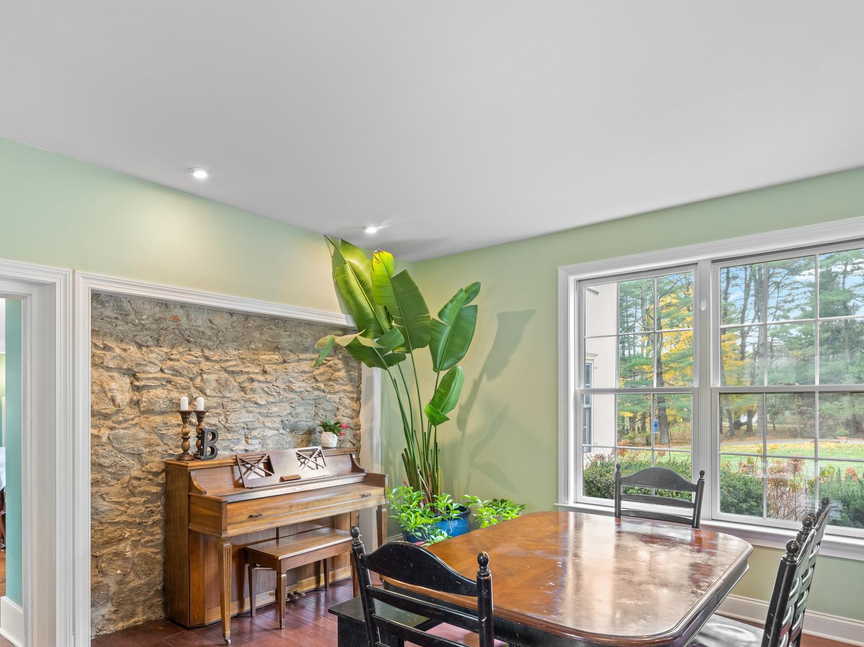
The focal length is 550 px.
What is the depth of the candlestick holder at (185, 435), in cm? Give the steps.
Edges: (184, 410), (184, 460)
Real size: about 33.4 cm
Size in pixels = 460 - 410 = 50 px
Distance = focal length * real size / size in pixels = 550 * 33.4 / 50 = 367.4 cm
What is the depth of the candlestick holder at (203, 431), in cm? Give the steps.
Edges: (204, 410), (204, 459)
Real size: about 33.6 cm
Size in pixels = 459 - 410 = 49 px
Distance = focal length * real size / size in pixels = 550 * 33.6 / 49 = 377.1 cm
